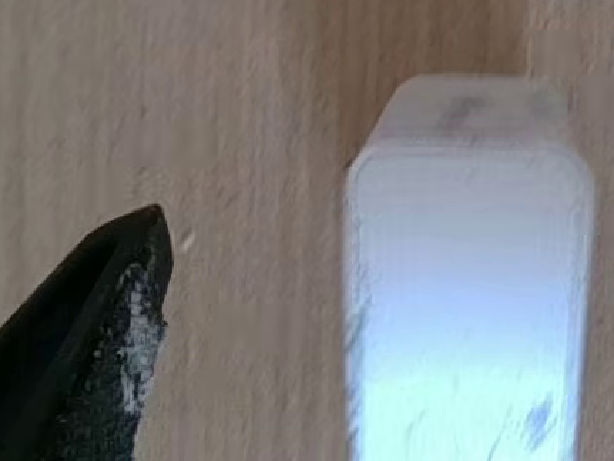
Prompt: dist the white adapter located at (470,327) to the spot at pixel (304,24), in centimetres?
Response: 7.1 cm.

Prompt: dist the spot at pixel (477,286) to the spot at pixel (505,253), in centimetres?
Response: 0.5 cm.

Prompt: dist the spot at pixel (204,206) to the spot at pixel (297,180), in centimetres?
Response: 1.6 cm.

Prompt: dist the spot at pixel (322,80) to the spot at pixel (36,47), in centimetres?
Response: 4.8 cm.

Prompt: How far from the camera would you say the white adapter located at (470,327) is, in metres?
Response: 0.105 m.

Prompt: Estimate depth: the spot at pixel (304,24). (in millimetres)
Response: 157 mm.

